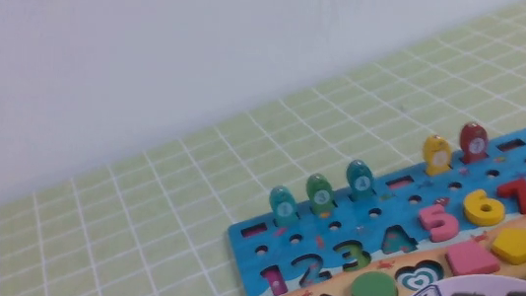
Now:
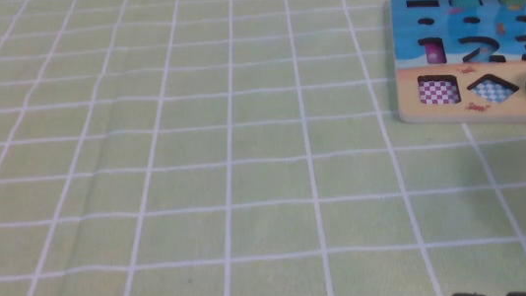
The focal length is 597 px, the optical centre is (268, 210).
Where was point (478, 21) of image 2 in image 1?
[300, 237]
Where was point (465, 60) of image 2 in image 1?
[301, 283]
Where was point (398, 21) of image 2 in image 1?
[239, 255]
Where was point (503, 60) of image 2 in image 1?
[330, 276]
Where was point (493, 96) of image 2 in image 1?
out of view
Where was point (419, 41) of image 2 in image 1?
[261, 274]
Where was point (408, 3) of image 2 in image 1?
[243, 232]
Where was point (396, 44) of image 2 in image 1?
[244, 282]
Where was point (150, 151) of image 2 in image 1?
out of view
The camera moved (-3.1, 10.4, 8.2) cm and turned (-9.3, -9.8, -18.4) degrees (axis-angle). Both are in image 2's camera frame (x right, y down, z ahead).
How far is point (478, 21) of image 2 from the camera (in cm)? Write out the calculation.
Match in image 1: (300, 237)
Lens distortion: small
Without the rotation = (300, 237) rotated by (9.3, 9.8, 18.4) degrees = (408, 166)
Shift in y = 166 - 21 = 145 px
Pixels from centre = 166 - 210 = -44 px
Depth = (focal length · move down - pixels from centre · move ahead) / shift = (597 · 10.4 - (-44) · 8.2) / 145 = (6208.8 - (-360.8)) / 145 = 6569.6 / 145 = 45.3 cm
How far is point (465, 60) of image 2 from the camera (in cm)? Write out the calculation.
Match in image 1: (301, 283)
Lens distortion: small
Without the rotation = (301, 283) rotated by (9.3, 9.8, 18.4) degrees = (393, 211)
Shift in y = 211 - 60 = 151 px
Pixels from centre = 211 - 210 = 1 px
Depth = (focal length · move down - pixels from centre · move ahead) / shift = (597 · 10.4 - 1 · 8.2) / 151 = (6208.8 - 8.2) / 151 = 6200.6 / 151 = 41.1 cm
